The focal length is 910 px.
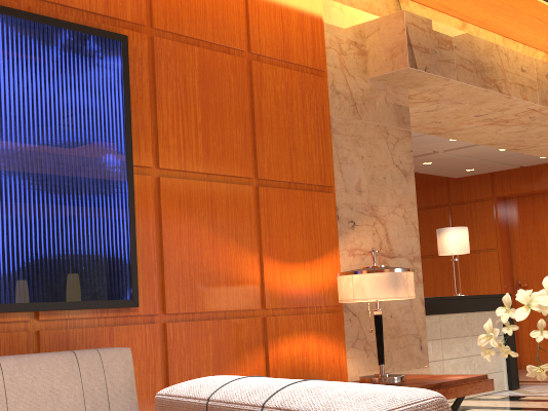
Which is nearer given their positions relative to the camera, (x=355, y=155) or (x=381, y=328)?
(x=381, y=328)

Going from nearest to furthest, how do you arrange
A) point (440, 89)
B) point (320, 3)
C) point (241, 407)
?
point (241, 407), point (320, 3), point (440, 89)

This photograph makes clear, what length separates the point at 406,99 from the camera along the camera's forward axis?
278 inches

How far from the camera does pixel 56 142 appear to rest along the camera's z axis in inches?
176

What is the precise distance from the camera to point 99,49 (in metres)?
4.73

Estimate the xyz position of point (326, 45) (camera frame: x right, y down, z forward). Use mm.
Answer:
(370, -1118, 6376)

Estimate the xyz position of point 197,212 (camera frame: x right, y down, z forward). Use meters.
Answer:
(-0.44, 0.04, 5.18)

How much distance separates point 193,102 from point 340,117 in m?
1.46

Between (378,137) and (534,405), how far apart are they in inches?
157

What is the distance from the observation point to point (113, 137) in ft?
15.5

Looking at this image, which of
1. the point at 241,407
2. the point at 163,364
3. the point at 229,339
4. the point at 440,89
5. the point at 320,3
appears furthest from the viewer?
the point at 440,89

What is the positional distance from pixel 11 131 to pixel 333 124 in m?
2.63

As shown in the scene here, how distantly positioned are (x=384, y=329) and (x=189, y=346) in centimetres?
192

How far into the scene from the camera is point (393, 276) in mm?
5186

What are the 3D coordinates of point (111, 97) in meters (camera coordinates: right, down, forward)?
(-0.85, -0.57, 4.75)

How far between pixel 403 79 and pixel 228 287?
7.91 ft

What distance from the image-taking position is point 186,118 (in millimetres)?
5210

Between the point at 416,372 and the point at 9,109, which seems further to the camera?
the point at 416,372

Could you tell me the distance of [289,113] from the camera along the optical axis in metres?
5.91

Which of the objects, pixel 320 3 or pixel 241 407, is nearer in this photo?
pixel 241 407

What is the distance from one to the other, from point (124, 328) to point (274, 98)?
6.22 ft

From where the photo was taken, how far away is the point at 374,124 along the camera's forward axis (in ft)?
21.9

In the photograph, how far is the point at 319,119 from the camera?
6.14 metres
